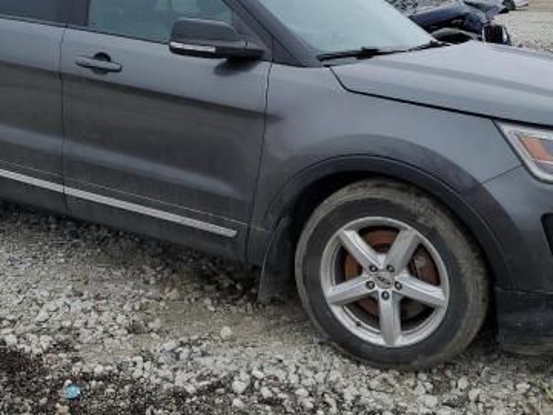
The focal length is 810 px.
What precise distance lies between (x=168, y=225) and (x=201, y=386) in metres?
0.82

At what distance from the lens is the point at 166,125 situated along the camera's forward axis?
11.8 ft

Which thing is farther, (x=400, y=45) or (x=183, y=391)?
(x=400, y=45)

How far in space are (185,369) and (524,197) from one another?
59.5 inches

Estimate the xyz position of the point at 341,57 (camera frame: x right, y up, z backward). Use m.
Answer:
(0.29, 0.66, -3.50)

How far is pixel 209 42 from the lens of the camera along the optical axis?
331 centimetres

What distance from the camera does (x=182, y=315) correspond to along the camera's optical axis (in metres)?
3.85

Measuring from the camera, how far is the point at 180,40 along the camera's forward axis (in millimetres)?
3342

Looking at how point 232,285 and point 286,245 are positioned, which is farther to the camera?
point 232,285

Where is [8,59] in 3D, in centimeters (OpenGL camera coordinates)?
(-136, 75, -402)

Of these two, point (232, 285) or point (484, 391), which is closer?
point (484, 391)

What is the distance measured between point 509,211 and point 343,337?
882 mm

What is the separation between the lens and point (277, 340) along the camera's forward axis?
11.9 ft

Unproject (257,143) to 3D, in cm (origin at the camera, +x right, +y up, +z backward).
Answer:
(-8, 27, -340)

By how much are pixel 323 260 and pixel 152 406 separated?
2.91ft

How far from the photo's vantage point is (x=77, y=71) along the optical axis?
381 centimetres

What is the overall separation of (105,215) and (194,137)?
0.70 m

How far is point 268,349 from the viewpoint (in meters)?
3.54

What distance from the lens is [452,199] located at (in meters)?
3.03

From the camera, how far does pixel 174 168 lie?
11.9 ft

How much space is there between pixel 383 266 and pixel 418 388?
1.65 ft
